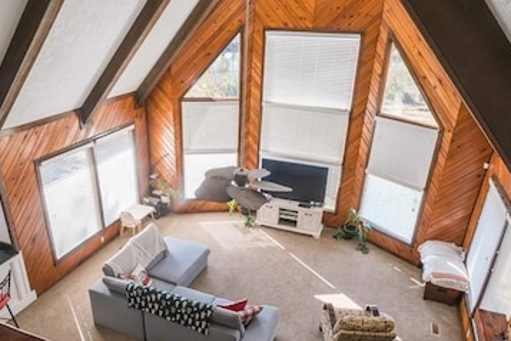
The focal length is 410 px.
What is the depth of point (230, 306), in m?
4.59
